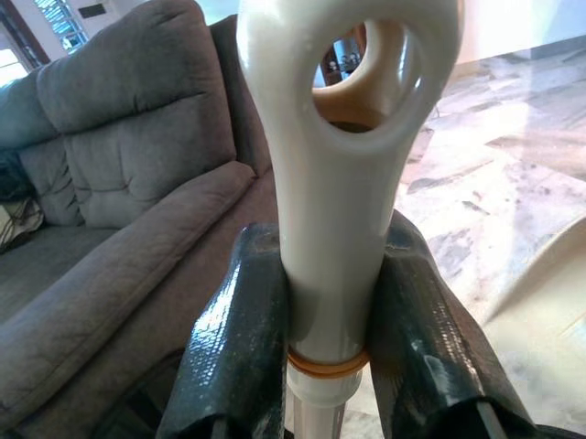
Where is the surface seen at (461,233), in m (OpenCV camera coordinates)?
(0.524, 0.050, 1.186)

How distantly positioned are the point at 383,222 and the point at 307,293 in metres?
0.020

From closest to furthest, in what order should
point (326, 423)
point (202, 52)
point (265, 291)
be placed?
point (265, 291) < point (326, 423) < point (202, 52)

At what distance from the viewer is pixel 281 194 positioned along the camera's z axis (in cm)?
6.5

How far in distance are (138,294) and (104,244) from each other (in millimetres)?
181

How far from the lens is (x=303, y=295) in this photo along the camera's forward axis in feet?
0.240

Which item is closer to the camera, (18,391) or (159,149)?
(18,391)

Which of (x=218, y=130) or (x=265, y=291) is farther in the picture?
(x=218, y=130)

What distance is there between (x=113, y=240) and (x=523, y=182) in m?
1.280

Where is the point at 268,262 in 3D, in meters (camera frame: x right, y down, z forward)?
(-0.005, 0.008, 0.070)

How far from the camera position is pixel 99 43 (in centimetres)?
88.8

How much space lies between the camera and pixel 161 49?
32.39 inches

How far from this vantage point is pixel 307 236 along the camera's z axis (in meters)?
0.065

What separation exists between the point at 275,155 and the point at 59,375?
0.657 meters

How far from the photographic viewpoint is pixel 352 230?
6.3 centimetres

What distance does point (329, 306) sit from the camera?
0.243ft

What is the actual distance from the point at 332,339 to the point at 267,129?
47 mm

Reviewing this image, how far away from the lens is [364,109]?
64 mm

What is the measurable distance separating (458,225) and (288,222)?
1271mm

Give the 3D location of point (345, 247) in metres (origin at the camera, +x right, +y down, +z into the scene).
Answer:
(0.008, 0.005, 0.065)

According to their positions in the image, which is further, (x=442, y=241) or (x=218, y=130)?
(x=442, y=241)

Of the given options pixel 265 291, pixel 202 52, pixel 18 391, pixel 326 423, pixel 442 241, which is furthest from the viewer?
pixel 442 241

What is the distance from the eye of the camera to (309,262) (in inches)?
2.68
